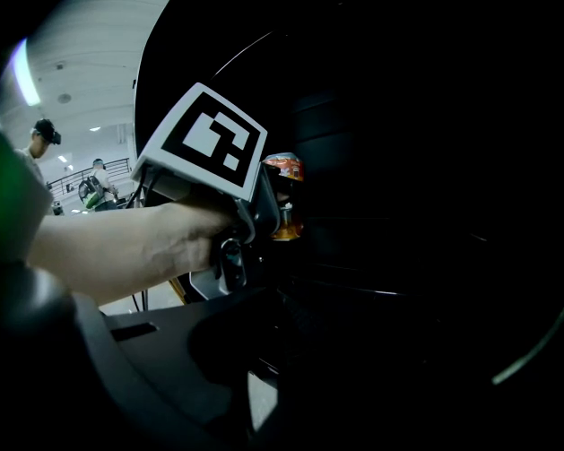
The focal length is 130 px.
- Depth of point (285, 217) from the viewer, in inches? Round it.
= 7
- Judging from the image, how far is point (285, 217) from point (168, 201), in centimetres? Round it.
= 17
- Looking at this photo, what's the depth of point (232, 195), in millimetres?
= 93
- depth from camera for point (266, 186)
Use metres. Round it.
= 0.11
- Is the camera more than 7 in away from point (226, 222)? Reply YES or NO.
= NO
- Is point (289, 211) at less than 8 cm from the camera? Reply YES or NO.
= NO
